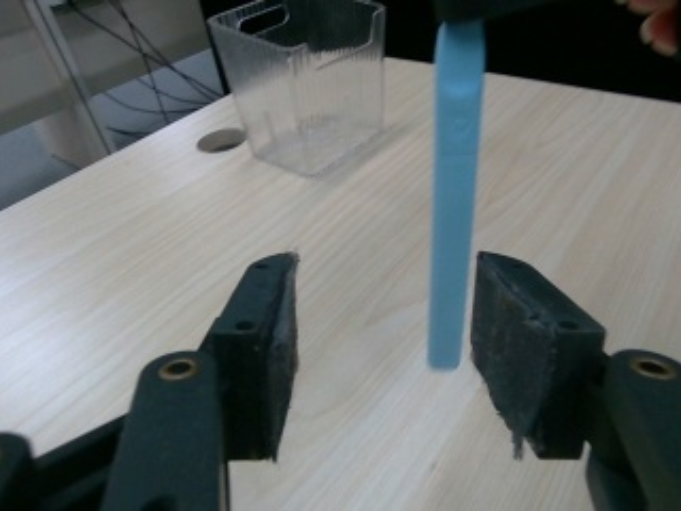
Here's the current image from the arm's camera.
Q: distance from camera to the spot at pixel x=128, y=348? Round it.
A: Approximately 27 cm
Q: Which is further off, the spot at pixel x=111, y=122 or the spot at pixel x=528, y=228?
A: The spot at pixel x=111, y=122
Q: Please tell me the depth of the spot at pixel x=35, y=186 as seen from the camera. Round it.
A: Approximately 181 cm
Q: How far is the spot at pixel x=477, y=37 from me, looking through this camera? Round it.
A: Approximately 9 cm
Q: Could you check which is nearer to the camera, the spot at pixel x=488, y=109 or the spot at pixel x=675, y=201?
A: The spot at pixel x=675, y=201
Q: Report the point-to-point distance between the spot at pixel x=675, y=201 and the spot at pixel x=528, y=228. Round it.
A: Approximately 11 cm
